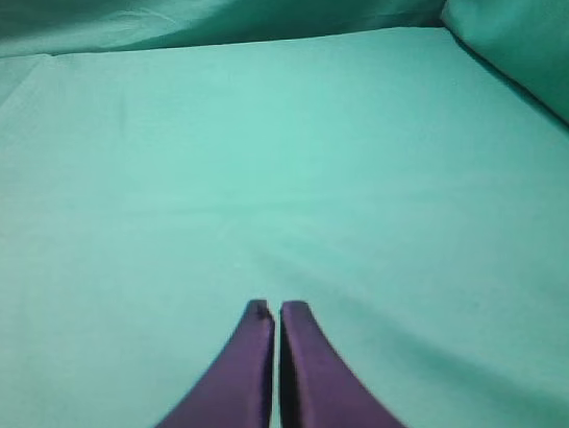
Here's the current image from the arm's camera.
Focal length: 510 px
What's the depth of the spot at (537, 25) in this frame? Tell me briefly. -> Looks like 0.445 m.
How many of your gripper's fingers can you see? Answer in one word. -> Two
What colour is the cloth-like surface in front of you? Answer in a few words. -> Teal green
Distance, pixel (528, 180) to the spot at (537, 25)? Tell me briefly. -> Just about 0.157 m.
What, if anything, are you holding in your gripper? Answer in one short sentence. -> I'm not holding anything.
